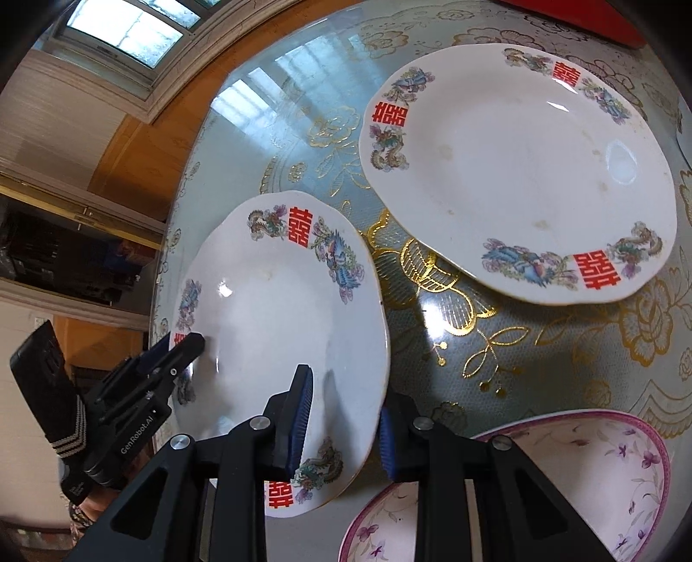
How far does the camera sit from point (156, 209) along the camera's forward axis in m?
1.88

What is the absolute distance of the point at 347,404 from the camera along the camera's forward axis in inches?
3.99

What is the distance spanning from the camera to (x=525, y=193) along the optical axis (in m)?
0.11

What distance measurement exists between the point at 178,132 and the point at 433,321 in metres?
1.79

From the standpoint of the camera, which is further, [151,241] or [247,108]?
[151,241]

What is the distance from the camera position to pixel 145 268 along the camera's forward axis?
2429mm

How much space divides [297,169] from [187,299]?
143 mm

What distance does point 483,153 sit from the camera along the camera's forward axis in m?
0.13

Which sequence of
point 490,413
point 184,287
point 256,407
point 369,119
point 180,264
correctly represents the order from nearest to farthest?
point 490,413 → point 369,119 → point 256,407 → point 184,287 → point 180,264

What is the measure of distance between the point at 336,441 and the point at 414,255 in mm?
106

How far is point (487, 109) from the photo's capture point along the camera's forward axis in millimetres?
126

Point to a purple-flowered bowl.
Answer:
(583, 488)

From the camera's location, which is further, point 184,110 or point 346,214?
point 184,110

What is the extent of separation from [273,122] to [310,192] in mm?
144

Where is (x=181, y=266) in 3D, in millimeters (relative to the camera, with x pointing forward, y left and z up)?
(273, 189, 40)

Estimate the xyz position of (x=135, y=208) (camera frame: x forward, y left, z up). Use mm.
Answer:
(1776, 1885, 846)

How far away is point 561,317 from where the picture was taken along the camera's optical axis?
10.2cm

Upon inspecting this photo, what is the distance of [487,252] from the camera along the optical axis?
9.8 centimetres
